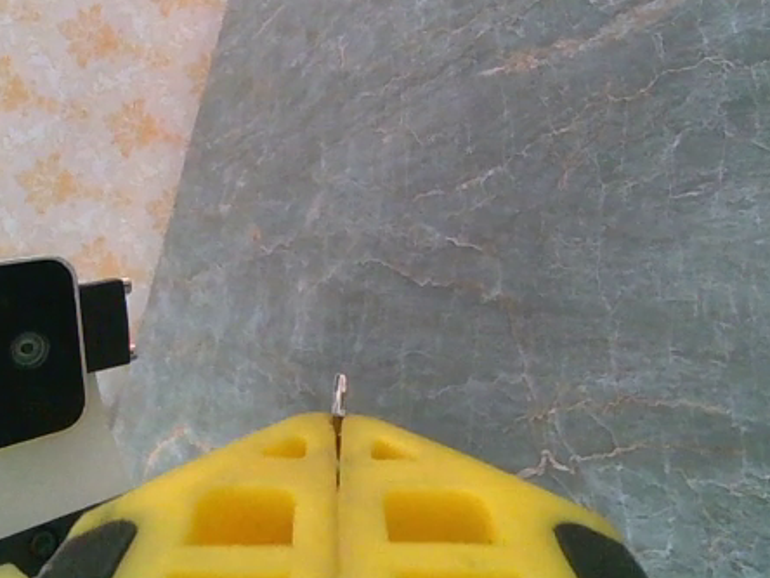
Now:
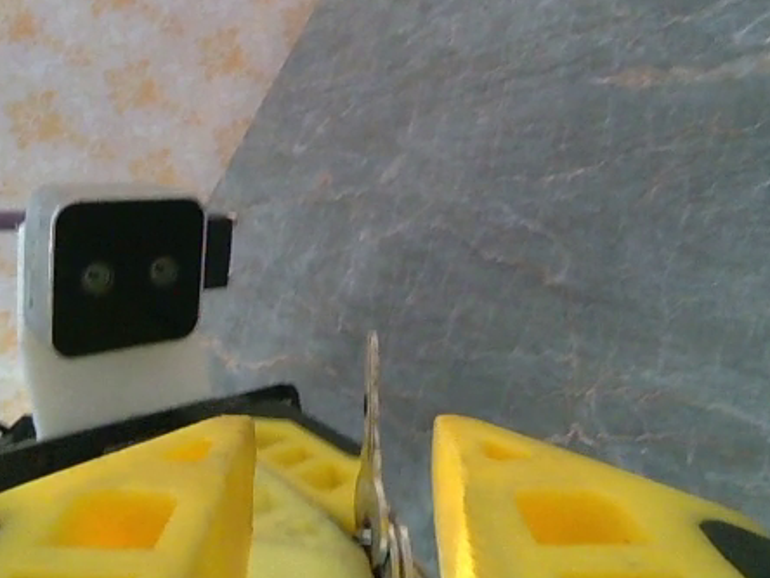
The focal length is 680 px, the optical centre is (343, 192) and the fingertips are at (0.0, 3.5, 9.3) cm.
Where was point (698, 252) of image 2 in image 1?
[623, 235]
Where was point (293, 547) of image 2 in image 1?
out of view
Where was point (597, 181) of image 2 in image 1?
[510, 179]
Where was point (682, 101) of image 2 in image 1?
[572, 75]
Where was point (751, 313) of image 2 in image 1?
[691, 290]
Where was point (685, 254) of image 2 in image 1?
[612, 239]
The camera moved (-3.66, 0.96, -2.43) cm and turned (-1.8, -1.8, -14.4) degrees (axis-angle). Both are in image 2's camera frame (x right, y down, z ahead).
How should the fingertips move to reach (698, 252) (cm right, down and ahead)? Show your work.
Same point in image 1: (623, 235)
Lens distortion: small
With the camera's turn undone = (623, 235) rotated by (1.8, 1.8, 14.4) degrees = (630, 286)
Parallax in x = 630 - 698 = -68 px
Pixels from centre = 630 - 343 = 287 px
Depth = (focal length · move right - pixels from centre · move ahead) / parallax = (680 · (-3.66) - 287 · (-2.43)) / (-68) = (-2488.8 - (-697.41)) / (-68) = -1791.39 / (-68) = 26.3 cm
Right of the camera = (x - centre x) · depth / focal length = (698 - 343) · 26.3 / 680 = 13.7 cm
Down from the camera = (y - centre y) · depth / focal length = (252 - 192) · 26.3 / 680 = 2.3 cm
From the fingertips = (right, down, depth) - fingertips = (13.7, 2.3, 26.3) - (0.0, 3.5, 9.3) = (13.7, -1.2, 17.0) cm
Would closing now pinch that exact spot? no
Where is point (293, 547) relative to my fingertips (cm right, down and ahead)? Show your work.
Same point in image 1: out of view, so can't triangulate
Estimated depth ≈ 12.2 cm
Right of the camera = (x - centre x) · depth / focal length = (293 - 343) · 12.2 / 680 = -0.9 cm
Down from the camera = (y - centre y) · depth / focal length = (547 - 192) · 12.2 / 680 = 6.4 cm
From the fingertips = (right, down, depth) - fingertips = (-0.9, 6.4, 12.2) - (0.0, 3.5, 9.3) = (-0.9, 2.9, 2.9) cm
Would closing now pinch that exact spot? no
